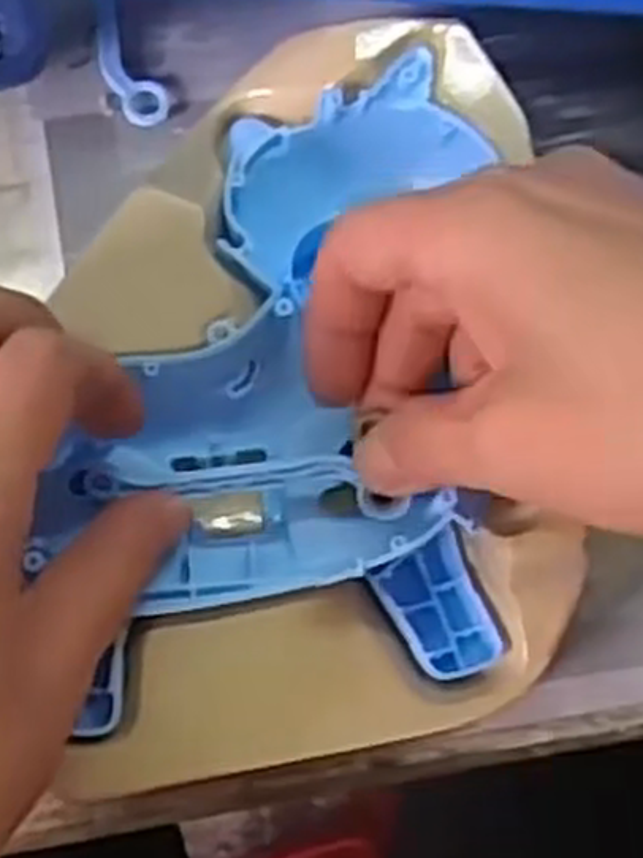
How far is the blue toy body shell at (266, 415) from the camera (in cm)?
31.0
